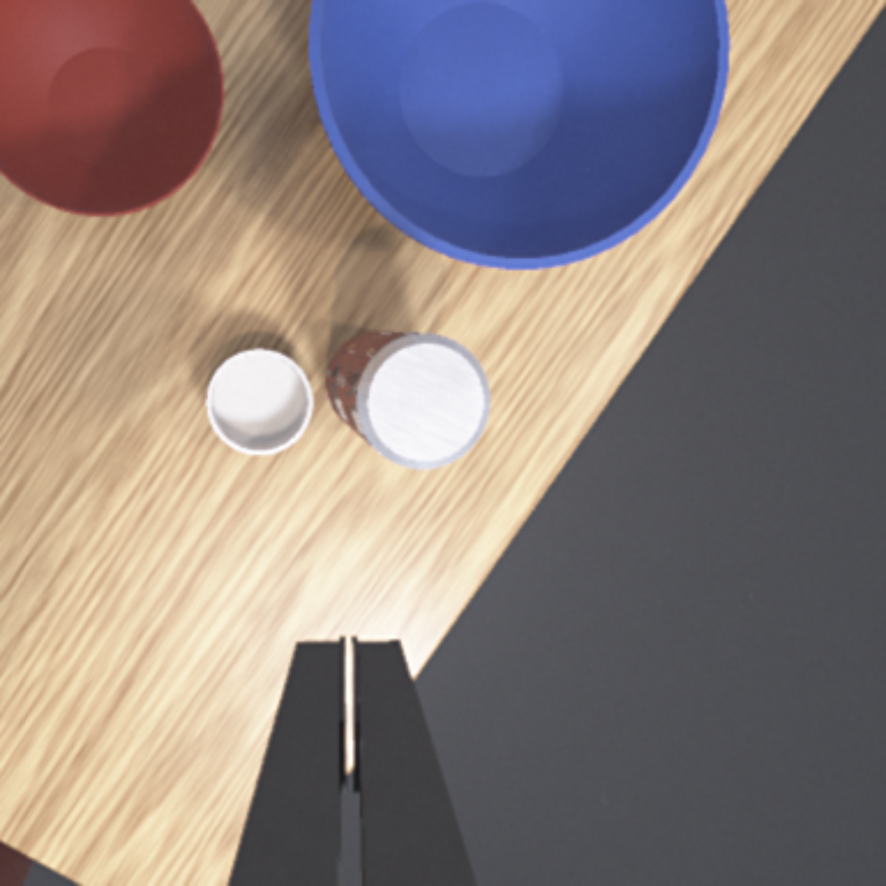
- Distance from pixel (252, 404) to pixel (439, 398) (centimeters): 14.6 centimeters
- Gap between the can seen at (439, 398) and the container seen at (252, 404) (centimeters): 0.9 centimeters
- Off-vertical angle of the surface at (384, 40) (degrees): 47 degrees
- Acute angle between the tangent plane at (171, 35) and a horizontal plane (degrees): 52 degrees
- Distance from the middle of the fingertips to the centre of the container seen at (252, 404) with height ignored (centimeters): 1.0 centimeters
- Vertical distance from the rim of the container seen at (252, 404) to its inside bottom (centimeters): 1.8 centimeters
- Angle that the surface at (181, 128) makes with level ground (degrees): 43 degrees
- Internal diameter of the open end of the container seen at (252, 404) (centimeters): 4.8 centimeters
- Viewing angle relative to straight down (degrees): 14 degrees
